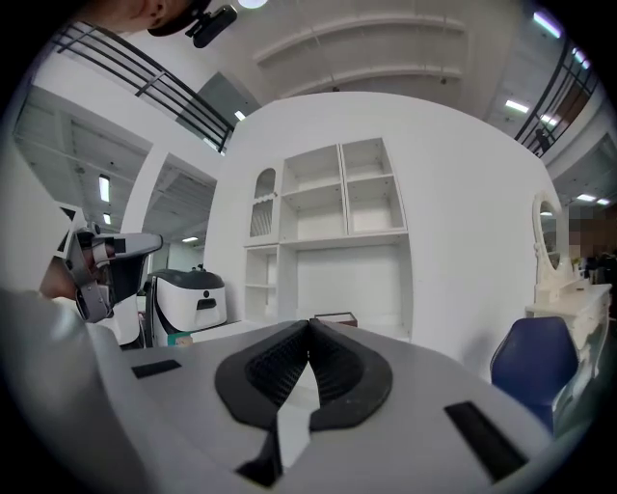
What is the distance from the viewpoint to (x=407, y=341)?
513 millimetres

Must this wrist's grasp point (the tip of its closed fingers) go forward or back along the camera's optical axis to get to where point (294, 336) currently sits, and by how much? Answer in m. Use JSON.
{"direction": "back", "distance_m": 0.019}

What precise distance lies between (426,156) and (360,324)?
123.5cm

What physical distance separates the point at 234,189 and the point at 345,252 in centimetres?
136.6

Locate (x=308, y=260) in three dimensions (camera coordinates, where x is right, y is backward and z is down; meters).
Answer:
(-0.007, -1.001, 0.086)

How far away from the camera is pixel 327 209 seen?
1000 mm

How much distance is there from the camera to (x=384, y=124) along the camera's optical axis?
3.006ft

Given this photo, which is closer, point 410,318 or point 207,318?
point 410,318

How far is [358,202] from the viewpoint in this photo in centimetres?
92.2

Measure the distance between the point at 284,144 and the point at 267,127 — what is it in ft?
1.880

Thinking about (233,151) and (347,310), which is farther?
(233,151)

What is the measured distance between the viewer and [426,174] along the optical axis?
75.8cm

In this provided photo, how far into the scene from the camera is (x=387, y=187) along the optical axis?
0.744 metres

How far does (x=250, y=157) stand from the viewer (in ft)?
4.753

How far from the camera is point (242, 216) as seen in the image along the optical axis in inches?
51.21

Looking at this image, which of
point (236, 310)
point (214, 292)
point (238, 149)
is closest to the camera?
point (214, 292)

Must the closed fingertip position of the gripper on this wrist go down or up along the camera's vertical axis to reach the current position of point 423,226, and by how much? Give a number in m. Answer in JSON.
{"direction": "up", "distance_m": 0.188}

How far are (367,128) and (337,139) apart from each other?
0.899ft

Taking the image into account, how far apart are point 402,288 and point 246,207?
1406 mm

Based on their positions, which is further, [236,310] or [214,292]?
[236,310]

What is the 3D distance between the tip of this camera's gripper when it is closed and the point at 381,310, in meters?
0.848

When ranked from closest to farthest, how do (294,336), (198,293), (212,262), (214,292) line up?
(294,336)
(198,293)
(214,292)
(212,262)

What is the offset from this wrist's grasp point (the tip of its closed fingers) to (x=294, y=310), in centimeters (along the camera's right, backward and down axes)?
(-9.1, -82.7, 36.2)

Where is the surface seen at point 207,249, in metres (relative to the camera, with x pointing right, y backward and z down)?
(-1.186, -1.502, 0.009)

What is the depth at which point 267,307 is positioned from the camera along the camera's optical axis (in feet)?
3.445

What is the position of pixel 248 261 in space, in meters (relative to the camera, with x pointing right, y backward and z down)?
(-0.404, -0.921, 0.089)

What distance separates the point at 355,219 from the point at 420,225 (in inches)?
16.22
